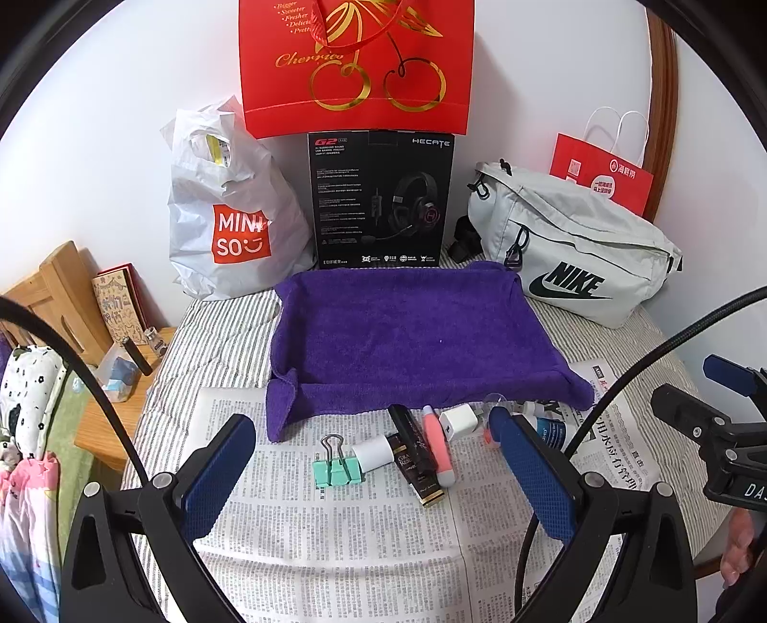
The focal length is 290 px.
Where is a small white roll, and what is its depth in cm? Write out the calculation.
Location: (374, 453)
Endpoints: (357, 459), (390, 446)
Span in pixels = √((390 - 357)² + (459 - 446)²) = 35 px
True span ≈ 3.1 cm
Depth = focal length × true span / span in pixels = 290 × 3.1 / 35 = 25.7 cm
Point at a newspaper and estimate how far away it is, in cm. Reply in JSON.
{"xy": [291, 550], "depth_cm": 19.5}
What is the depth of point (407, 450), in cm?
25.9
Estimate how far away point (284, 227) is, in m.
0.376
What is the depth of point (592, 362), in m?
0.336
